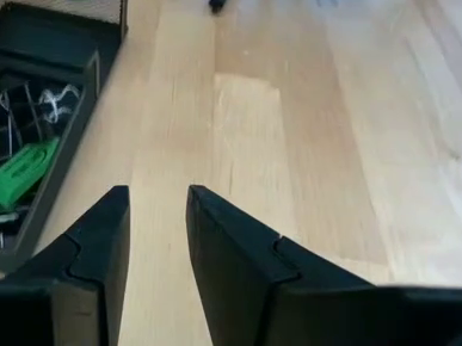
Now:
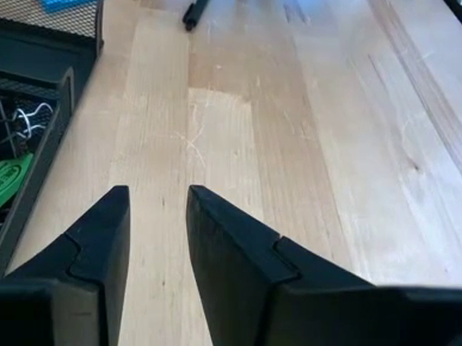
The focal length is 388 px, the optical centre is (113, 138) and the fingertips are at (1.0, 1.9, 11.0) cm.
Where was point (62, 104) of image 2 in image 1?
[88, 89]
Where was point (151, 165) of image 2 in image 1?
[176, 151]
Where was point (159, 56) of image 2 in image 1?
[184, 41]
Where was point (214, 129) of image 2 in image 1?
[241, 115]
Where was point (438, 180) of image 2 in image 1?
out of view
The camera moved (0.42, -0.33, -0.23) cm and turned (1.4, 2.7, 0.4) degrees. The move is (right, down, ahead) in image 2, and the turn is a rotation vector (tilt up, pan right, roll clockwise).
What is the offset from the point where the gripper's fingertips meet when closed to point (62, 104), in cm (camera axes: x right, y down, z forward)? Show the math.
Same point in image 1: (88, 89)
Lens distortion: small
Without the rotation = (88, 89) rotated by (-1.4, -2.7, -0.4) degrees = (69, 99)
Disparity in x = 69 - 62 = 7 px, too small to triangulate
Depth ~ 22.9 cm
Right of the camera = (x - centre x) * depth / focal length = (62 - 113) * 22.9 / 388 = -3.0 cm
Down from the camera = (y - centre y) * depth / focal length = (104 - 138) * 22.9 / 388 = -2.0 cm
Offset = (right, down, depth) - fingertips = (-3.0, -2.0, 22.9) - (1.0, 1.9, 11.0) = (-4.0, -3.9, 11.9) cm
Would closing now pinch that exact spot? no
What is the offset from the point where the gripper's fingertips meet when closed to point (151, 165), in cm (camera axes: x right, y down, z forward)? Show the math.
Same point in image 1: (176, 151)
Lens distortion: small
Without the rotation = (176, 151) rotated by (-1.4, -2.7, -0.4) degrees = (158, 160)
Disparity in x = 158 - 151 = 7 px, too small to triangulate
Depth ~ 24.3 cm
Right of the camera = (x - centre x) * depth / focal length = (151 - 113) * 24.3 / 388 = 2.4 cm
Down from the camera = (y - centre y) * depth / focal length = (165 - 138) * 24.3 / 388 = 1.7 cm
Offset = (right, down, depth) - fingertips = (2.4, 1.7, 24.3) - (1.0, 1.9, 11.0) = (1.4, -0.2, 13.3) cm
Would closing now pinch that exact spot? no
